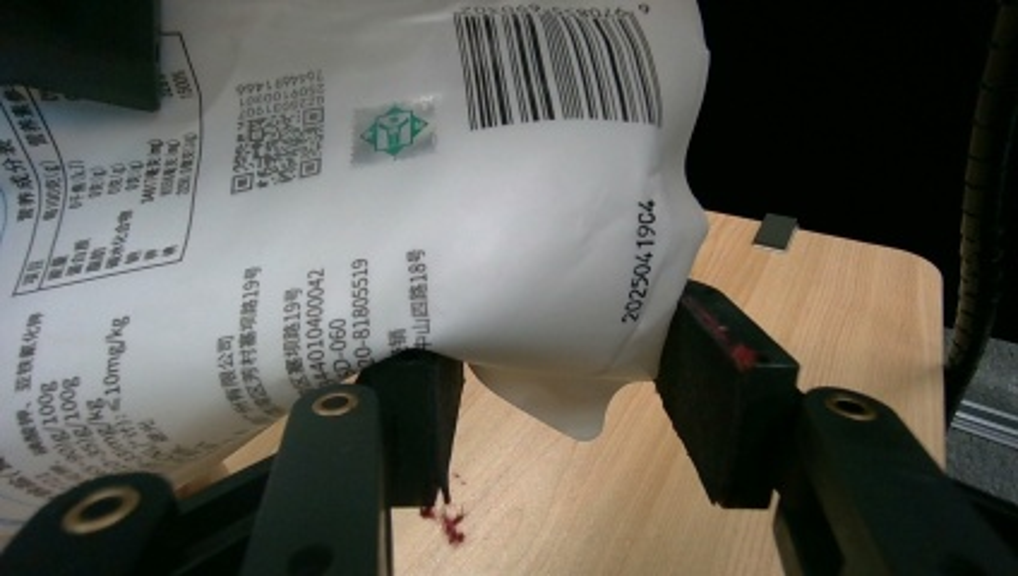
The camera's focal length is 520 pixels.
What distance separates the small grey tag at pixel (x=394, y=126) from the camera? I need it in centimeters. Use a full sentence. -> The range from the camera to the small grey tag at pixel (x=394, y=126) is 7.7 cm.
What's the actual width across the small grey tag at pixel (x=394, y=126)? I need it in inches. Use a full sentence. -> Edge to edge, the small grey tag at pixel (x=394, y=126) spans 0.5 in.
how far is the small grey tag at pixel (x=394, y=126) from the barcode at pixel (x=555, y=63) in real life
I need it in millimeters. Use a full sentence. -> The distance separating the barcode at pixel (x=555, y=63) and the small grey tag at pixel (x=394, y=126) is roughly 25 mm.
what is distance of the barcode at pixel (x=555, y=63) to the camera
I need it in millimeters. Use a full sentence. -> The barcode at pixel (x=555, y=63) sits 77 mm from the camera.
